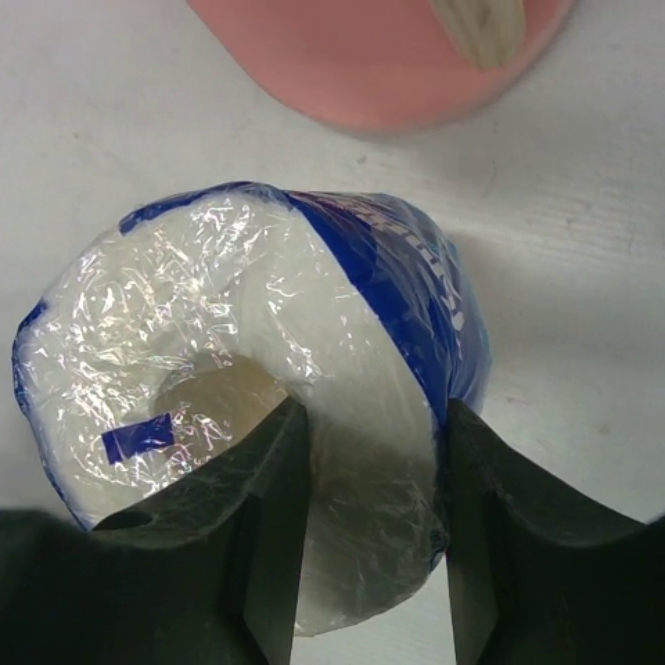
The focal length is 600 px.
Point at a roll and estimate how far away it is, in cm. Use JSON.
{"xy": [258, 294], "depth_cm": 12.5}
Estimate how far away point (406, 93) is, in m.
0.260
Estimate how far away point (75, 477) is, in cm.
14.3
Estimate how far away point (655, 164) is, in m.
0.258
